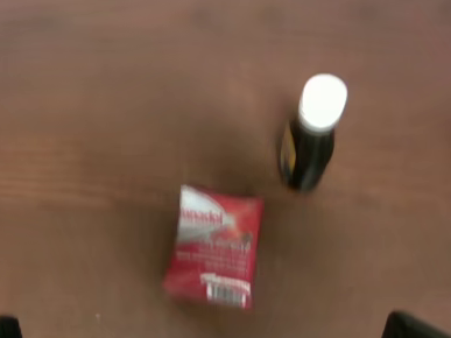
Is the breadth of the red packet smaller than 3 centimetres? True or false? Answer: false
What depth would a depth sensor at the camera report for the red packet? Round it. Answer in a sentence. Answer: That's 29 centimetres.
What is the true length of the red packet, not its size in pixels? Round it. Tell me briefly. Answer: 9 centimetres or so.
